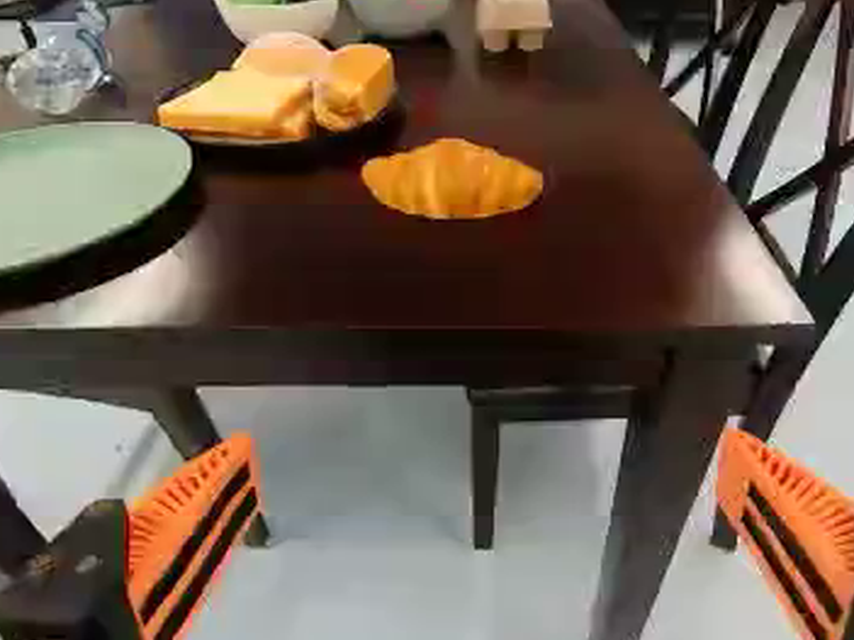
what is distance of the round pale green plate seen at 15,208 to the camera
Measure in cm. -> 46.0 centimetres.
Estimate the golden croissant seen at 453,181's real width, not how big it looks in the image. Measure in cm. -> 6.0 centimetres.
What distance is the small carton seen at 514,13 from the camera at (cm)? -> 75.3 centimetres.
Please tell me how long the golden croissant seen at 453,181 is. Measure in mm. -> 145 millimetres.
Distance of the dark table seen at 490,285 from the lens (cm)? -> 38.9 centimetres.
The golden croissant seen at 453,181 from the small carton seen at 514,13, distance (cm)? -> 43.1 centimetres.
